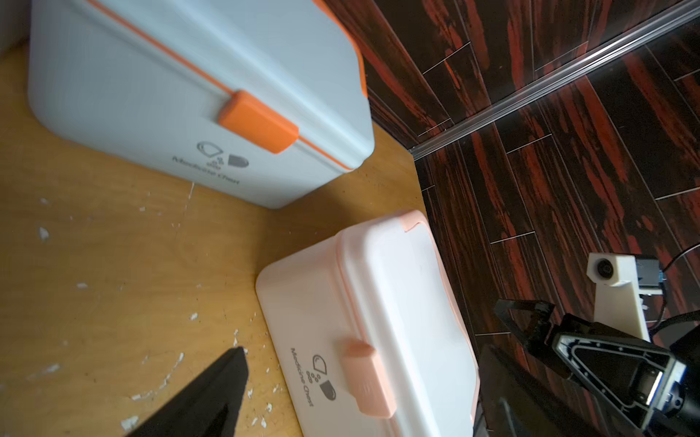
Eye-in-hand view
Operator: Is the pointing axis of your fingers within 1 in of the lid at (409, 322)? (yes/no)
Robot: No
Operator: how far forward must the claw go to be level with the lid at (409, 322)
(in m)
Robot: 0.078 m
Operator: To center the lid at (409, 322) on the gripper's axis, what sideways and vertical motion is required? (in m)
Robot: 0.040 m right, 0.067 m down
